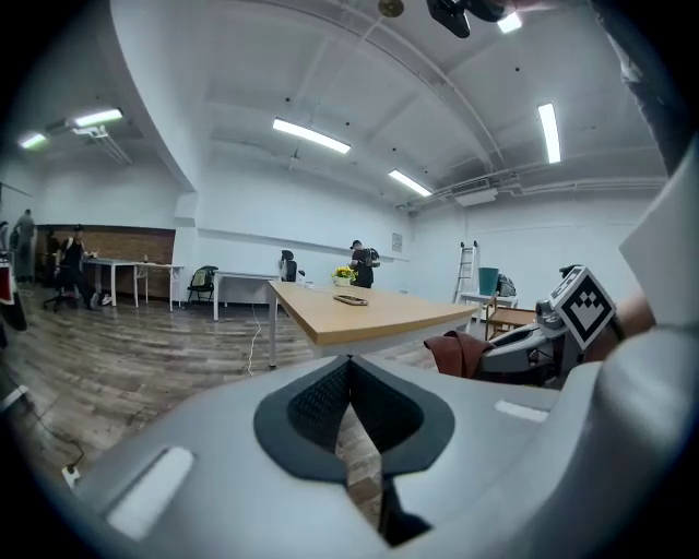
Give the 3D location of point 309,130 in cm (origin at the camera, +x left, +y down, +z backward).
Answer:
(51.8, -203.5, -180.5)

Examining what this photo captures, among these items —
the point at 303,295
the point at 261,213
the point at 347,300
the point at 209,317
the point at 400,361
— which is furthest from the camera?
the point at 261,213

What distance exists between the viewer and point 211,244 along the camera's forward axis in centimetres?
259.1

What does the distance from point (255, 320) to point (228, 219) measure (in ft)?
6.470

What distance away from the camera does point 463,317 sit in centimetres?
61.8

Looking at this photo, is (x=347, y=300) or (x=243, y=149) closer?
(x=347, y=300)

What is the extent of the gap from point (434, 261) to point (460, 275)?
3.003ft

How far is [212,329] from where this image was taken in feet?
5.614

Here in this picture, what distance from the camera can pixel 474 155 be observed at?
233.4 cm

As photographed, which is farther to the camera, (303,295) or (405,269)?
(405,269)

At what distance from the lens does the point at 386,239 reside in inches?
179.28

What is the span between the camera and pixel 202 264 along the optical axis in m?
2.540

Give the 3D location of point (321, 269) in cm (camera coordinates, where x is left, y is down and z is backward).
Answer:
(58.6, -18.5, -375.4)

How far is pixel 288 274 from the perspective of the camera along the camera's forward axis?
2821mm

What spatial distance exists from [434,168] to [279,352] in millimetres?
4454

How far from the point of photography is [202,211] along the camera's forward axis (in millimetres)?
2367

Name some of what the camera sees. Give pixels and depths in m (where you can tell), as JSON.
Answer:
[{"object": "long wooden table", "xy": [360, 313]}, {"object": "brown cloth", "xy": [459, 353], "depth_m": 0.187}]

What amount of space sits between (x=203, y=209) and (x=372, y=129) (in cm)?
339.4
